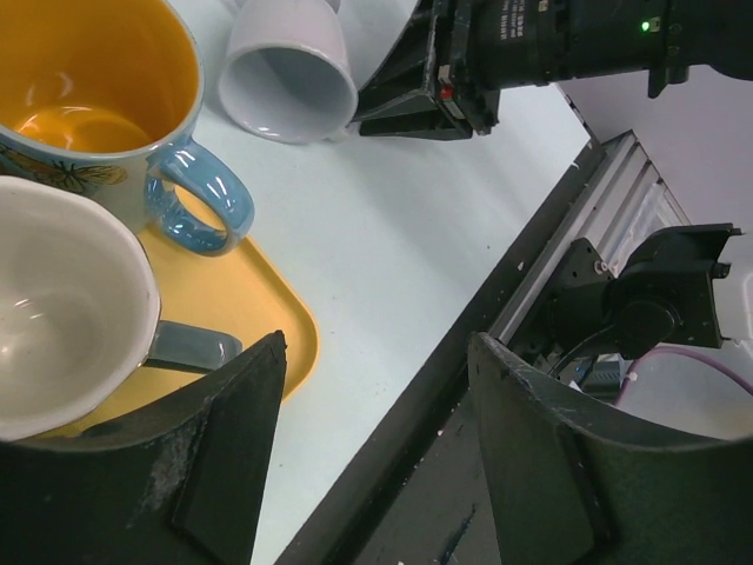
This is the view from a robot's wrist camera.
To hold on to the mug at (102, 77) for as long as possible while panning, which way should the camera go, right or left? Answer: Left.
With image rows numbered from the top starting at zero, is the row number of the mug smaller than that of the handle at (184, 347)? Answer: Yes.
